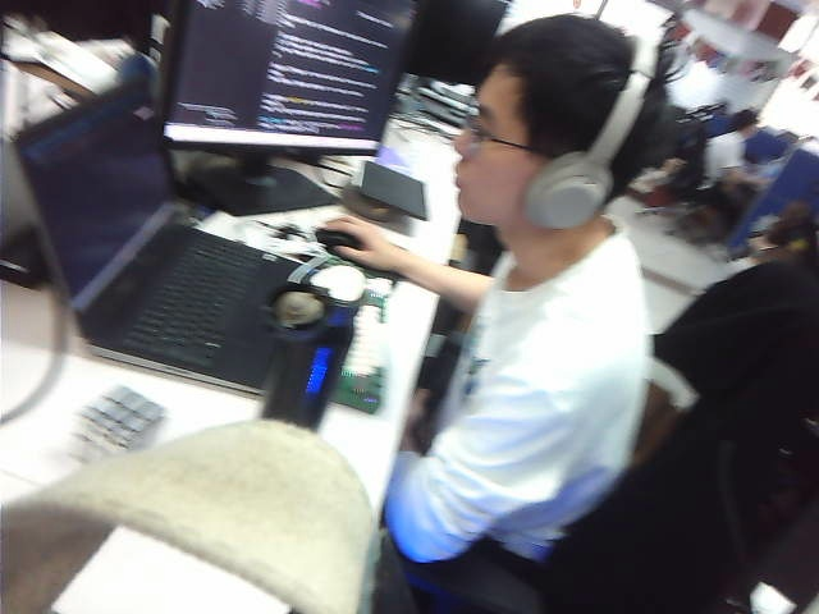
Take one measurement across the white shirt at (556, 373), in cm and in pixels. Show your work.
Real size ≈ 45.7 cm
Opposite edges: (469, 545), (626, 239)
Size in pixels = √((626 - 469)² + (545 - 239)²) = 344 px
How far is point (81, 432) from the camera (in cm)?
56.6
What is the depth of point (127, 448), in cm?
56.5
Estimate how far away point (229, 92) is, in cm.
102.6
